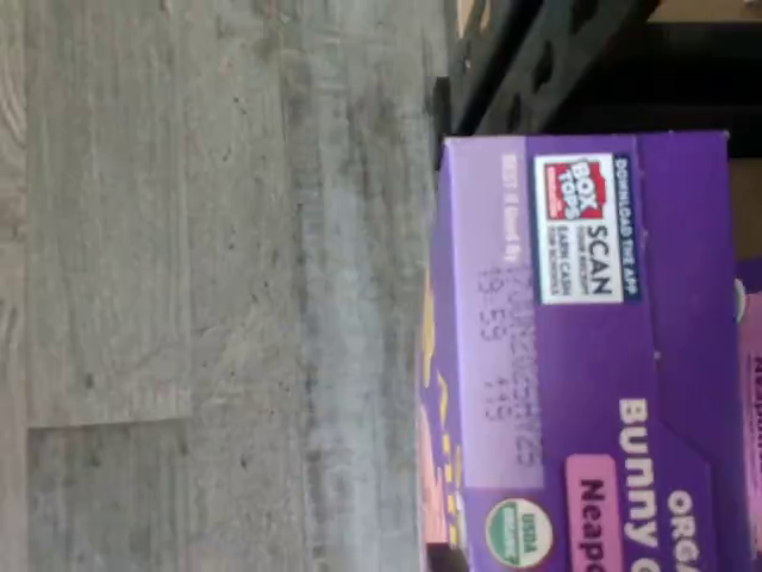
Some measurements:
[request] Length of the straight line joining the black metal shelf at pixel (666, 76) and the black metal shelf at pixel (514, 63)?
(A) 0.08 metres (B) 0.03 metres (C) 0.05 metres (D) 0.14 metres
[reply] A
